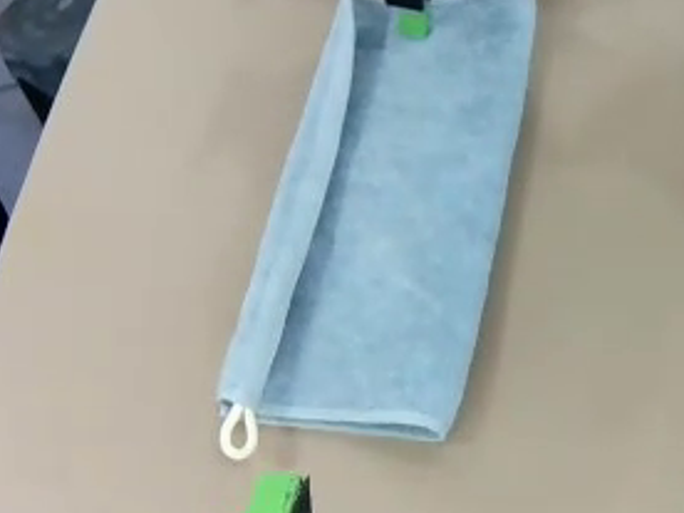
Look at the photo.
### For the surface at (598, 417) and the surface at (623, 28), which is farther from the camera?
The surface at (623, 28)

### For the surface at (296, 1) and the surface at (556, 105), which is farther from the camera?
The surface at (296, 1)

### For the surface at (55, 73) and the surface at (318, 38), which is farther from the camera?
The surface at (55, 73)

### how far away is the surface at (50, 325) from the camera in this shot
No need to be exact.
About 618 millimetres

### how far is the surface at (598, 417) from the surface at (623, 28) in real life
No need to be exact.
About 291 millimetres

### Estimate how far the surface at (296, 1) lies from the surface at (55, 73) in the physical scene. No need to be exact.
About 920 millimetres

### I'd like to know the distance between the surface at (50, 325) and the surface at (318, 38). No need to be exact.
About 292 millimetres

